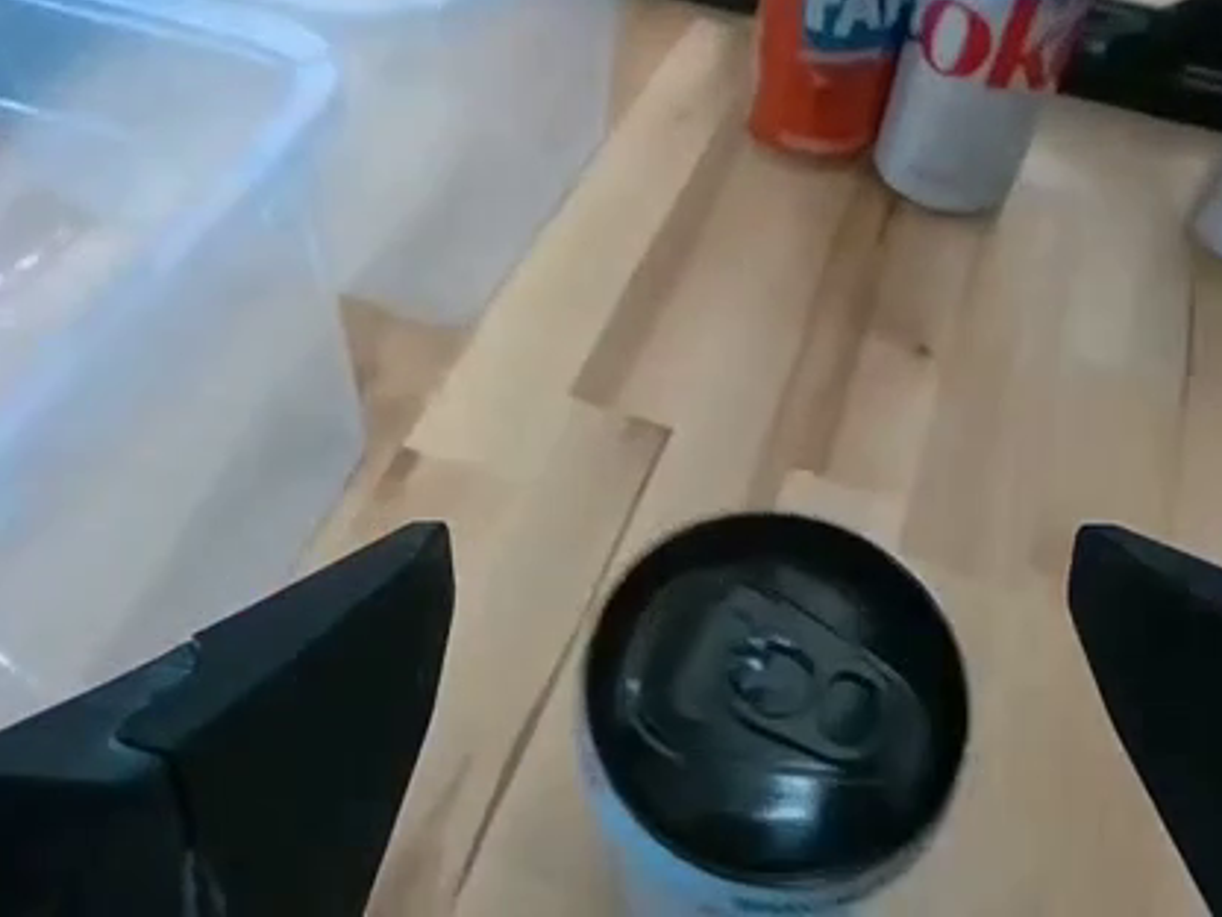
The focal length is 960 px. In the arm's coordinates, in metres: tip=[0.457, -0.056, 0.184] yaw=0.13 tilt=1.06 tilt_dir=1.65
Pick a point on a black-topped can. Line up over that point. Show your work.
Black-topped can: at (774, 712)
Where the gripper would land: (738, 665)
Error right in the image ≈ 0.005 m
Error up in the image ≈ -0.007 m
Image right, in the arm's axes = (cos(yaw), sin(yaw)) = (cos(0.13), sin(0.13)) = (0.992, 0.130)
Image up, in the arm's axes = (-sin(yaw), cos(yaw)) = (-0.130, 0.992)
Move = error right · image right + error up · image up = 0.005 · (0.992, 0.130) + (-0.007) · (-0.130, 0.992) = (0.006, -0.006) m
Goal = tip + move = (0.457, -0.056) + (0.006, -0.006) = (0.463, -0.062) m
Length of the move = √(0.006² + (-0.006)²) = 0.008 m
Lined up before moving (within 0.02 m)? 0.008 < 0.02, so yes
